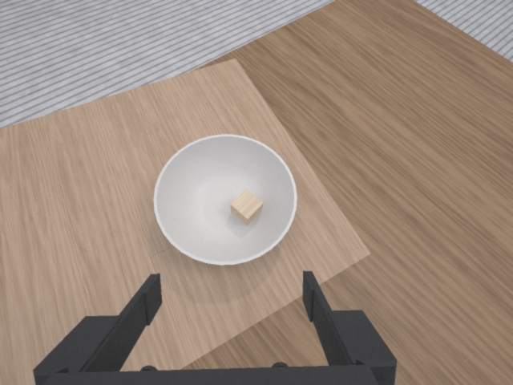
Operator: TCP to the block, side/vertical/depth components, in centimeters?
Robot: The fingertips need to go 0 centimetres right, 0 centimetres up and 17 centimetres forward.
Operator: whats the distance to the bowl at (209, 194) from the gripper fingers
Use centimeters.
Robot: The gap is 21 centimetres.
Operator: Is the point at (373, 184) leftward or rightward of the gripper?
Robot: For the point at (373, 184), it's right.
Operator: Lining up with the point at (314, 95) — what's the left/right and up/down move for the gripper, in centimeters?
Robot: Shift it 12 centimetres right and 16 centimetres up.
Operator: Given the gripper's current pointing direction, how far ahead of the fingertips is the point at (408, 340), in centimeters?
Robot: It's 13 centimetres.
